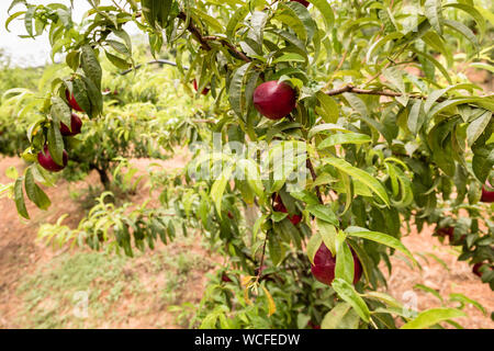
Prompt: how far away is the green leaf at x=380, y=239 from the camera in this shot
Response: 39.7 centimetres

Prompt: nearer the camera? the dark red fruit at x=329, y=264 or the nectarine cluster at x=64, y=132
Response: The dark red fruit

